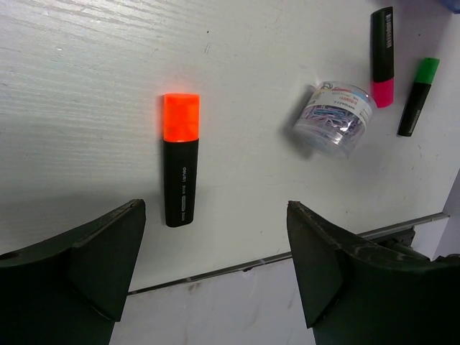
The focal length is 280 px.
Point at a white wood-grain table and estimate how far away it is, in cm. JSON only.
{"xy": [72, 86], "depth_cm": 16.9}
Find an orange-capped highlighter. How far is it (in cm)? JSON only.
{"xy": [180, 165], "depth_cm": 21.0}
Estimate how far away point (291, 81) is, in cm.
26.1
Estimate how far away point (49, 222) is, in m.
0.186
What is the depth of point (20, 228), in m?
0.177
